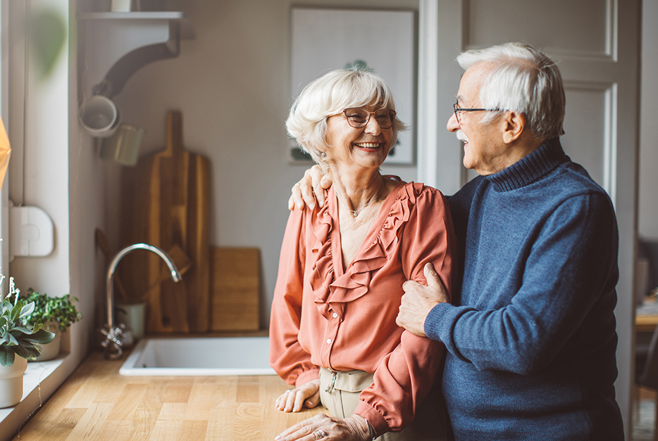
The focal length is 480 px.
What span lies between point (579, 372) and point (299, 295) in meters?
0.67

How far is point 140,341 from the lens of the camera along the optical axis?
1855 millimetres

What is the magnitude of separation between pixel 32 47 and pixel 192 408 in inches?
44.6

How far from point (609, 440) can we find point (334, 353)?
582 mm

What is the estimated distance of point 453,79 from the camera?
161 centimetres

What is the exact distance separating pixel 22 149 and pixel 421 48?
132 cm

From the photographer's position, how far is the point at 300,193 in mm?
1288

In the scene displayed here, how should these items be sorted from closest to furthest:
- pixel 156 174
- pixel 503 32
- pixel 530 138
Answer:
1. pixel 530 138
2. pixel 503 32
3. pixel 156 174

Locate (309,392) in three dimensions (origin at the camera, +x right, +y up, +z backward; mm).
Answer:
(-51, -450, -1265)

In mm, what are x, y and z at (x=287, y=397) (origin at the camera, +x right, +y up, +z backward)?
(-111, -468, -1274)

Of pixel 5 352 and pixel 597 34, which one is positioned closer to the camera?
pixel 5 352

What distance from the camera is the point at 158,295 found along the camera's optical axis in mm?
2018

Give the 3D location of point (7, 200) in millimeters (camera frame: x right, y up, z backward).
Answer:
(-928, 59, -1395)

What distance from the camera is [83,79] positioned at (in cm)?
159

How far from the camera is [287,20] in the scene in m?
2.05

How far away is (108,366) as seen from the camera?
5.21ft

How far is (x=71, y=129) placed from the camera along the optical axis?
58.4 inches

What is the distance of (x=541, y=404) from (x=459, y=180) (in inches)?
33.3

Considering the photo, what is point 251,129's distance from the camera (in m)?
2.08

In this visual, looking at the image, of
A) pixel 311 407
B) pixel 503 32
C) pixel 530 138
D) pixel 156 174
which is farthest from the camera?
pixel 156 174

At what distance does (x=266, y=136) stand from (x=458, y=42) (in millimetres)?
880

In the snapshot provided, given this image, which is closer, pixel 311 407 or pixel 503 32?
pixel 311 407

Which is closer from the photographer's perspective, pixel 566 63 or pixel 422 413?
pixel 422 413
